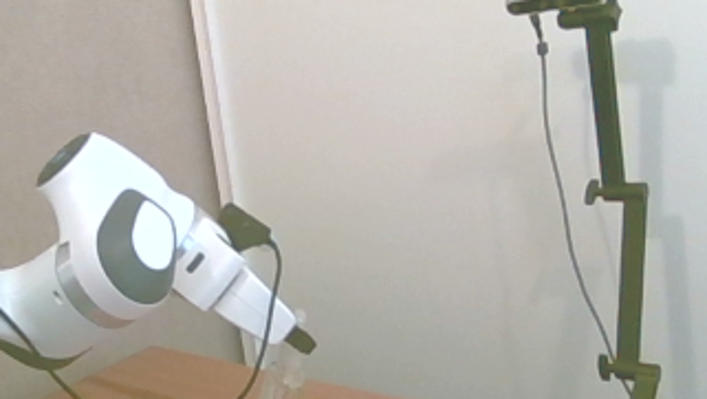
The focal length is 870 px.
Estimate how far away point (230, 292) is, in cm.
79.3
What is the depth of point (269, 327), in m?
0.807
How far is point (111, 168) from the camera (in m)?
0.761
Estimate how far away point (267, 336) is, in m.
0.809
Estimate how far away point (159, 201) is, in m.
0.752
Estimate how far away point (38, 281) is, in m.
0.727
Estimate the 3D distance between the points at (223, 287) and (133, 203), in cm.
12.4
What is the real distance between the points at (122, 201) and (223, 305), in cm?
14.1
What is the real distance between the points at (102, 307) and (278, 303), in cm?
17.1
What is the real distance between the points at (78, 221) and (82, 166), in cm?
5.6
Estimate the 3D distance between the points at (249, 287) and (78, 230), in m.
0.167
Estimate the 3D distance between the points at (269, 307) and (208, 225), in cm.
9.7
